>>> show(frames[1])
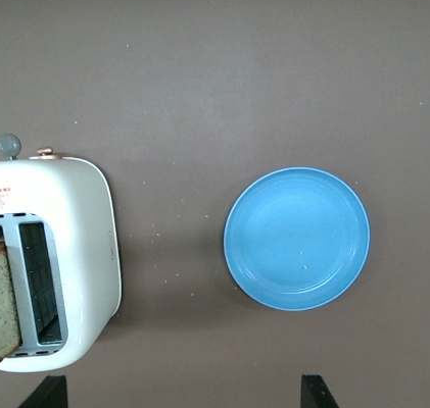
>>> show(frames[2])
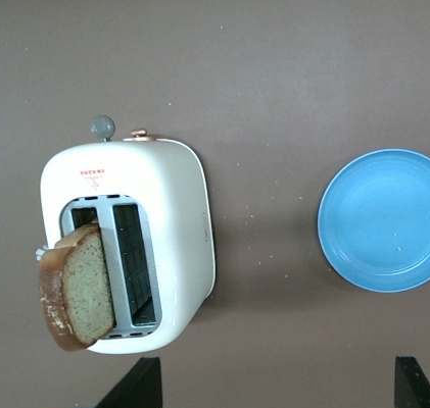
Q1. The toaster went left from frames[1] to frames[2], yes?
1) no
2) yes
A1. 1

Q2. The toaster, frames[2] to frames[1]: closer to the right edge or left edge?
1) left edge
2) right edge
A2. 1

